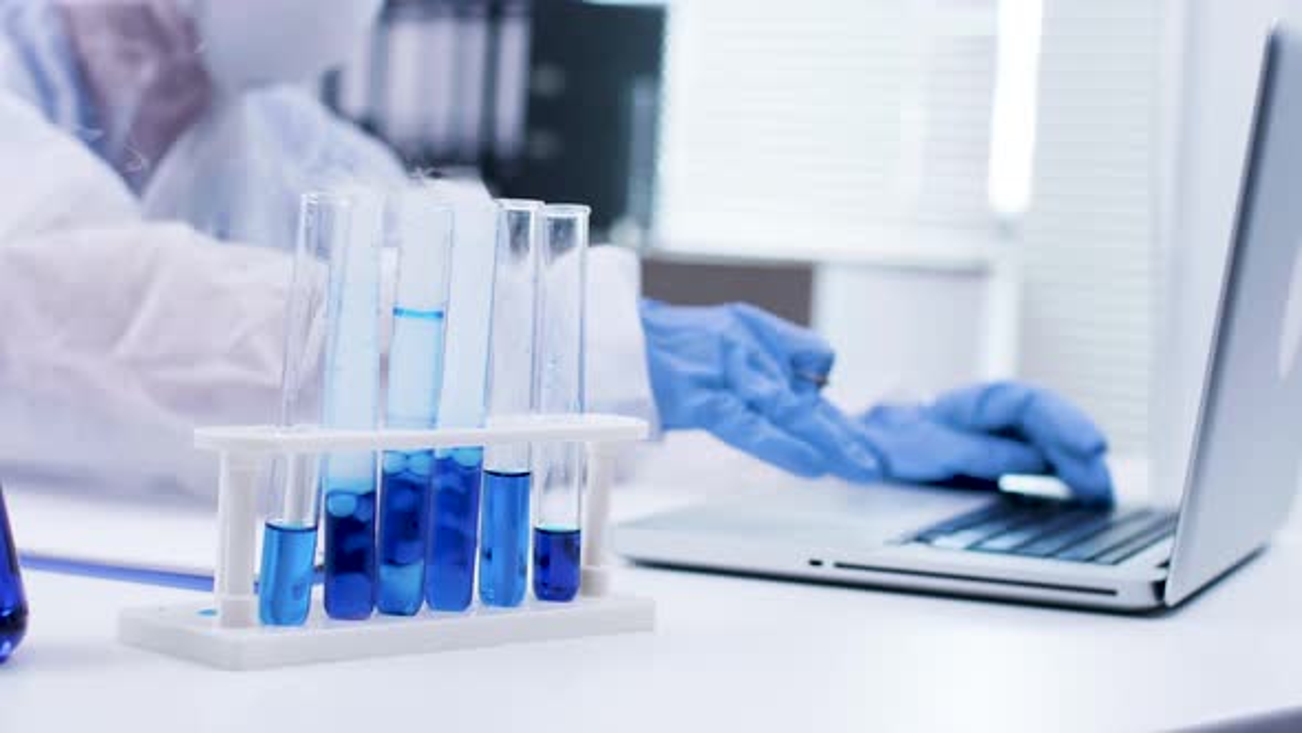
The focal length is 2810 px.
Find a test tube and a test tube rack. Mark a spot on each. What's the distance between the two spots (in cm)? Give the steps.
Test tube: at (462, 398), depth: about 100.7 cm
Test tube rack: at (382, 636), depth: about 97.5 cm
Gap in the image plane: about 8.6 cm
Depth gap = 100.7 - 97.5 = 3.2 cm
Total distance = sqrt(gap in the image plane^2 + depth gap^2) = sqrt(8.6^2 + 3.2^2) = 9.2 cm
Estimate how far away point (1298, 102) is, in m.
1.105
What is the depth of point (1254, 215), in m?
1.079
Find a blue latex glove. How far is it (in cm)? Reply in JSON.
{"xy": [991, 438], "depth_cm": 144.5}
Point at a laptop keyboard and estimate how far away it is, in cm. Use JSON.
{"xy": [1053, 530], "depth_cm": 129.5}
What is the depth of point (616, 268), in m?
1.265
